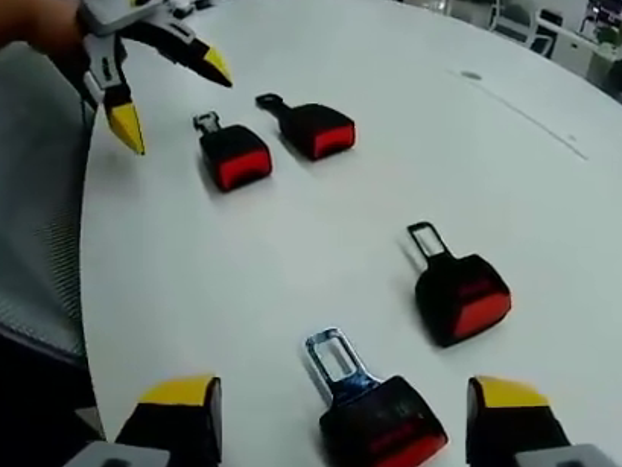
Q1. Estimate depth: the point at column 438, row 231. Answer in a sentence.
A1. The point at column 438, row 231 lies at roughly 239 mm from the camera.

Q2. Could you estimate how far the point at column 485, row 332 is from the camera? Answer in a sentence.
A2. The camera's distance to the point at column 485, row 332 comes out to 180 mm.

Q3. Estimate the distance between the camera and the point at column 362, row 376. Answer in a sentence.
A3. Seen from the camera, the point at column 362, row 376 lies at a depth of 157 mm.

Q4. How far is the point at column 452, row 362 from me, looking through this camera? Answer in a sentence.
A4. The point at column 452, row 362 sits 167 mm from the camera.

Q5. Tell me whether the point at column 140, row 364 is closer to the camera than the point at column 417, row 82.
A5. Yes.

